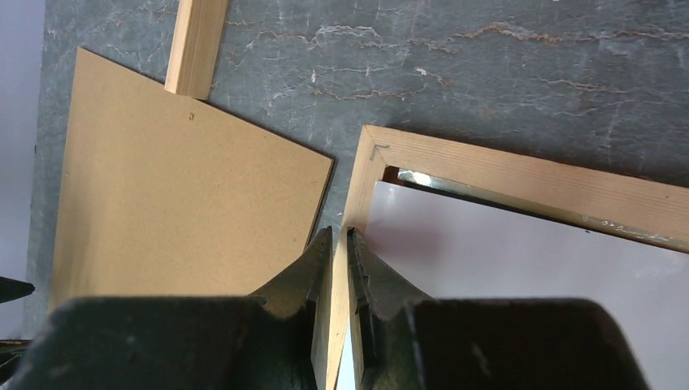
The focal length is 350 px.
the spot at pixel 525,280 camera distance ... 12.8 cm
distance camera to the spot at pixel 433,26 ... 15.1 cm
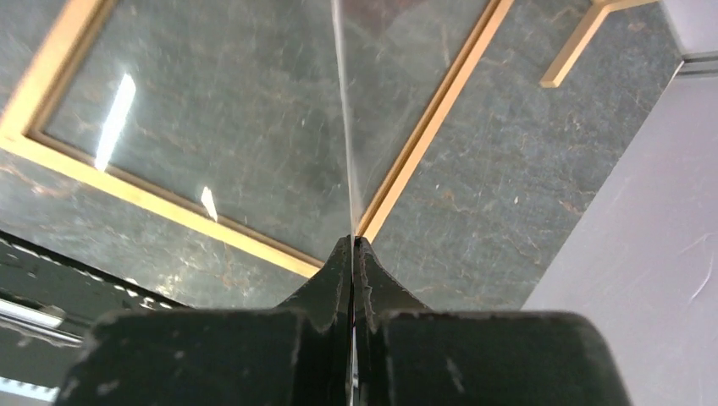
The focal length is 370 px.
the spot at pixel 361,52 camera distance ... 38.5 cm
distance camera to the spot at pixel 129,244 ... 34.0 cm
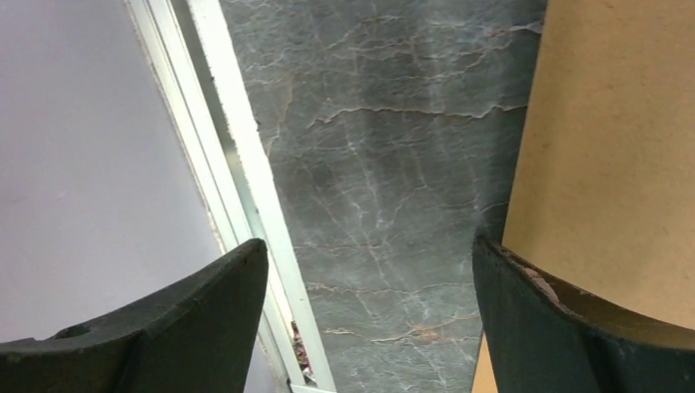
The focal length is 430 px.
the spot at pixel 157,259 camera distance ... 22.7 cm
distance camera to the spot at pixel 309,41 ... 13.1 cm
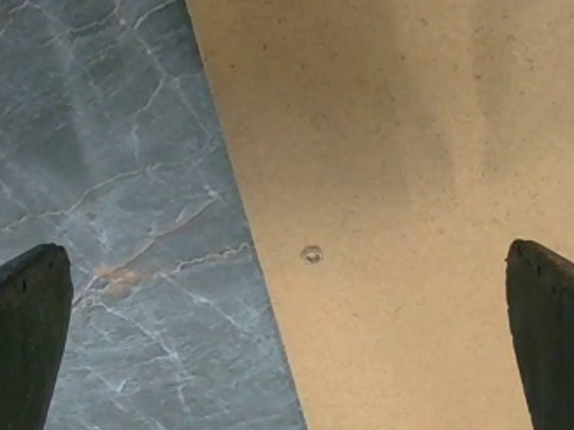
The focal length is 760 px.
the spot at pixel 495,41 camera distance ... 14.7 cm
distance camera to the spot at pixel 480,146 ... 16.3 cm
